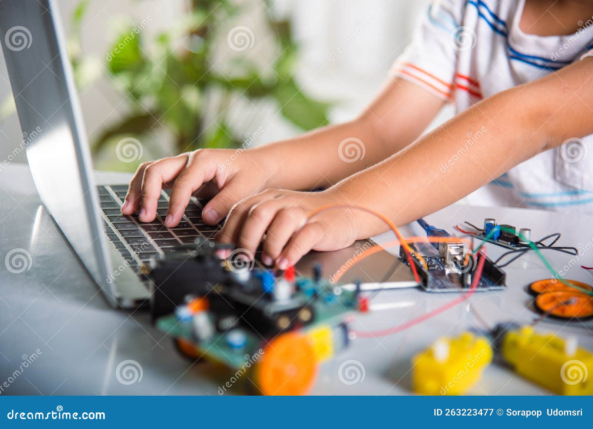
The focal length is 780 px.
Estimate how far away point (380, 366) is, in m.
0.466
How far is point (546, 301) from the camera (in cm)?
52.9
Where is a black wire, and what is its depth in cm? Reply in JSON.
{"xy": [539, 248], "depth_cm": 63.2}
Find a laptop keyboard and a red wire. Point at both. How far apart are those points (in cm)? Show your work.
Laptop keyboard: pixel (152, 232), depth ≈ 63.5 cm
Red wire: pixel (433, 312), depth ≈ 51.9 cm
Gap in the image plane ≈ 21.4 cm
Depth gap = 63.5 − 51.9 = 11.6 cm
Total distance = √(gap in the image plane² + depth gap²) = √(21.4² + 11.6²) = 24.3 cm
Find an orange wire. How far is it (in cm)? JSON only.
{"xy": [395, 242], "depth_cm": 62.0}
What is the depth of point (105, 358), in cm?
47.0
